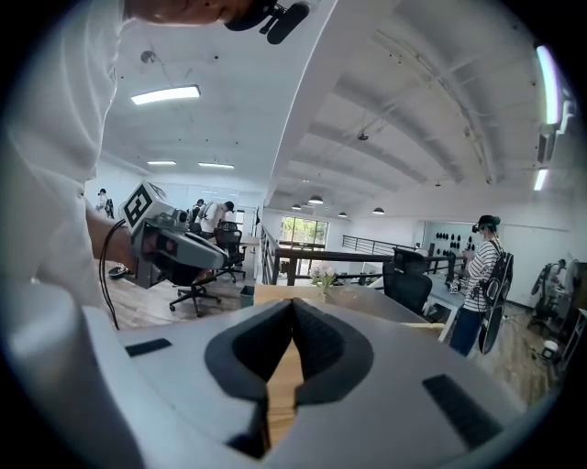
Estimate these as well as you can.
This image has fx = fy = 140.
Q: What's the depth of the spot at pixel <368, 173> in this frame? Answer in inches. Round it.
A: 187 inches
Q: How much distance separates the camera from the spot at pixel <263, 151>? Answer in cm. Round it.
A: 423 centimeters
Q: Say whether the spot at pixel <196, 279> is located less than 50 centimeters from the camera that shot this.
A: yes
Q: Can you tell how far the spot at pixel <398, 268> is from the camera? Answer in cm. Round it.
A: 93 centimeters
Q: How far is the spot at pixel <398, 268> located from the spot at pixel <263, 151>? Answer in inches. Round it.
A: 191 inches
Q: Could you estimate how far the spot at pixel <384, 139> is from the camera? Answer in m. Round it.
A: 2.74 meters
